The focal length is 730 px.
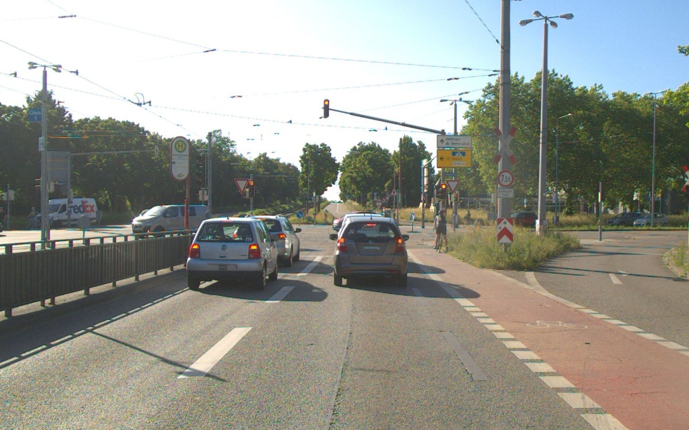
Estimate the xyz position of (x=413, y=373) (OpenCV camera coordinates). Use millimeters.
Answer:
(687, 1497, 7174)

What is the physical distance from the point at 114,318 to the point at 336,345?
13.3 feet

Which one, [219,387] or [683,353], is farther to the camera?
[683,353]

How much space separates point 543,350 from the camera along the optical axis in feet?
27.9

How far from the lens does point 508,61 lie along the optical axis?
2509 centimetres

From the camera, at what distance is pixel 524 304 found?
13195mm

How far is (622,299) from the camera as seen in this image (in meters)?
14.3

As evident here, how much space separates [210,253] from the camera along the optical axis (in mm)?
15108

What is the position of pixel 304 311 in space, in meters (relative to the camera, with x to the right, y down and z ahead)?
(-0.64, 1.49, 11.88)

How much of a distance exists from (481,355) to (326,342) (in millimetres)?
1946

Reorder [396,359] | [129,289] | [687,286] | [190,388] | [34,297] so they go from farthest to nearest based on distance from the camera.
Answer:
1. [687,286]
2. [129,289]
3. [34,297]
4. [396,359]
5. [190,388]

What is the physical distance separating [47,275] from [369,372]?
20.7ft

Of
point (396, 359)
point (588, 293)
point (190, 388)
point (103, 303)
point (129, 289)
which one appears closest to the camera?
point (190, 388)

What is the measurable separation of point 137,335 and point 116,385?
2.91 metres

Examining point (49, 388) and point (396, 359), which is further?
point (396, 359)

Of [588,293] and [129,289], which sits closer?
[129,289]

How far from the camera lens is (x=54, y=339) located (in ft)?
30.3

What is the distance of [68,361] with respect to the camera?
25.5ft

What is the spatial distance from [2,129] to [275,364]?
74.3 meters

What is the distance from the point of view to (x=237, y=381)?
6.85 meters

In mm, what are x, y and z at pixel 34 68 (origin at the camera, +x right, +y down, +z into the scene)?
(-25629, -11610, 62023)

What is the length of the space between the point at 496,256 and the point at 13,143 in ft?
209

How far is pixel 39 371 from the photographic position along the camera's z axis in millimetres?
7386
